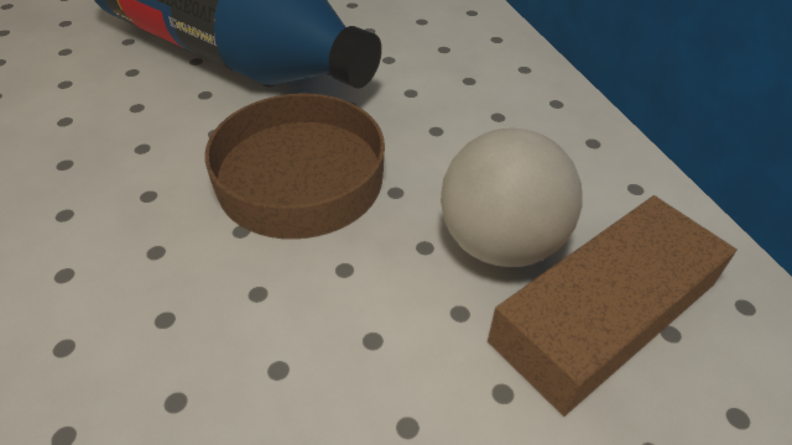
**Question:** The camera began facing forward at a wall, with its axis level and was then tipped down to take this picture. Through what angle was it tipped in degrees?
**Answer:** 47

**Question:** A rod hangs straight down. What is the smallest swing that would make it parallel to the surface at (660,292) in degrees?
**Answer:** 90

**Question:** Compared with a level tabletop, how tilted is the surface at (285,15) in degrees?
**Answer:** 45

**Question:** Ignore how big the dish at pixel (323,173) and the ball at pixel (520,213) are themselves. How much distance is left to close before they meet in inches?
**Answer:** 1.3

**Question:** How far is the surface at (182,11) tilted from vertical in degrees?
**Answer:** 17

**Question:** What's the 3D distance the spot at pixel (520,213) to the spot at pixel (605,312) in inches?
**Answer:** 1.9

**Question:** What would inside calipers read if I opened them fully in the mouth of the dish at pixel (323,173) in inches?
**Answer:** 3.2

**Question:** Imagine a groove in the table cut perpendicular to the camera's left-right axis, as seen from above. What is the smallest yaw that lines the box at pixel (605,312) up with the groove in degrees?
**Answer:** 51

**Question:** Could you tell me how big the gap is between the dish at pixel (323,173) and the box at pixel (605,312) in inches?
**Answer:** 3.4

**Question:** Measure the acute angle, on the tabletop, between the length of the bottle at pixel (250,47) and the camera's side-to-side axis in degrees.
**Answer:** 35

